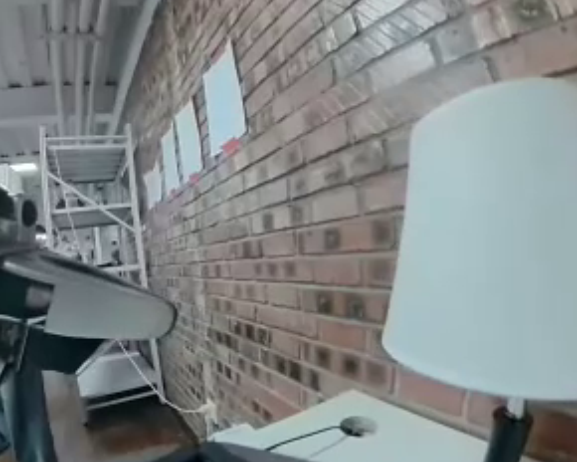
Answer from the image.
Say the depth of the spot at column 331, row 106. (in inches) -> 22.1 in
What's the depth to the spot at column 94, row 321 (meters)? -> 0.124 m
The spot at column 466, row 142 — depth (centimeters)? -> 18.2 cm
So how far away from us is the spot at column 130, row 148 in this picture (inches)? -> 70.9 in
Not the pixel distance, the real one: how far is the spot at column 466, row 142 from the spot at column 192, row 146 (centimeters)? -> 103.5 cm
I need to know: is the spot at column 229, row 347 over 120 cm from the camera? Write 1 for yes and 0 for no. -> 0
